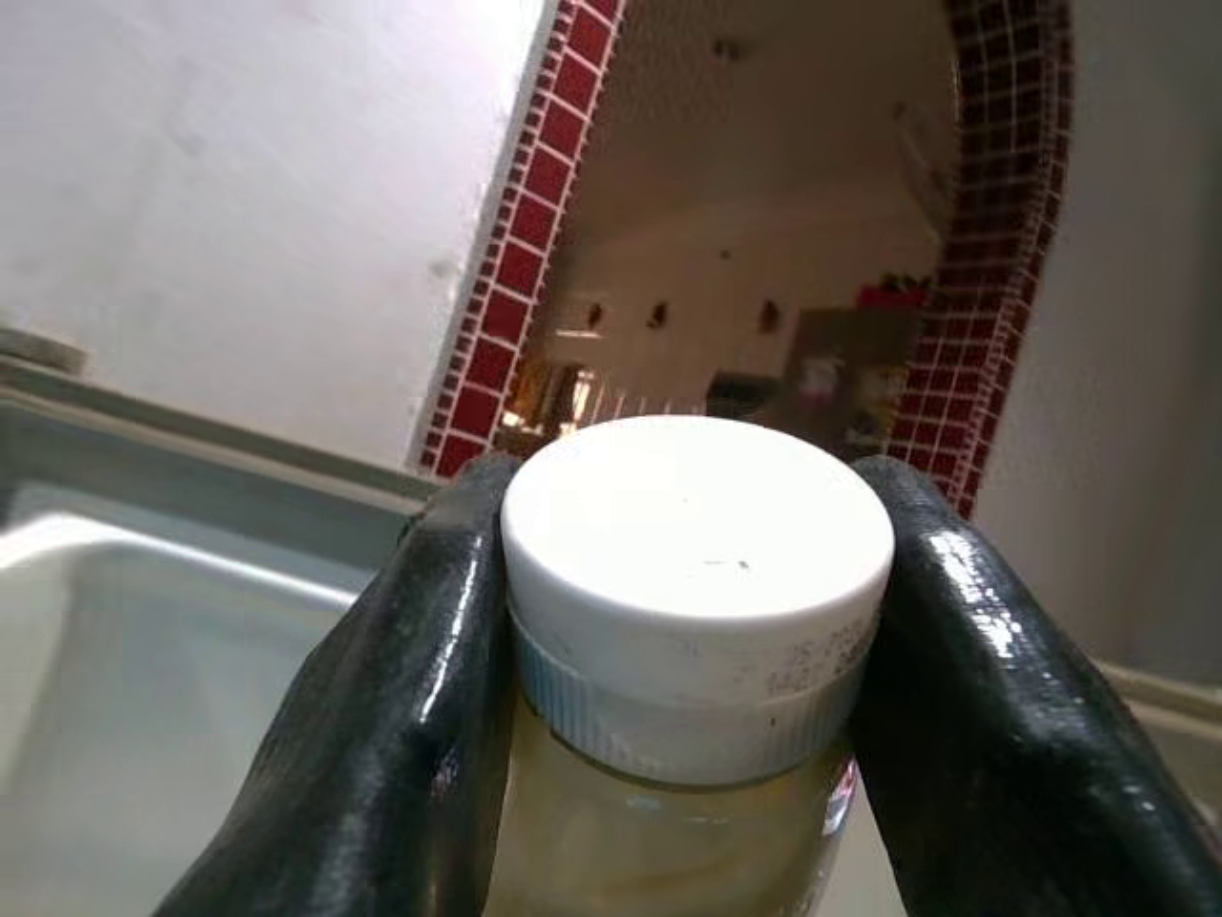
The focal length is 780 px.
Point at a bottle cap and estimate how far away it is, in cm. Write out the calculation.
Location: (697, 562)
Edge pixels: (510, 600), (879, 600)
Size in pixels = 879 − 510 = 369 px
True size ≈ 3.2 cm
Depth = focal length × true size ÷ size in pixels = 780 × 3.2 ÷ 369 = 6.8 cm
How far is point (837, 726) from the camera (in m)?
0.07
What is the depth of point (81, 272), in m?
0.68
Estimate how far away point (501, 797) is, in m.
0.07
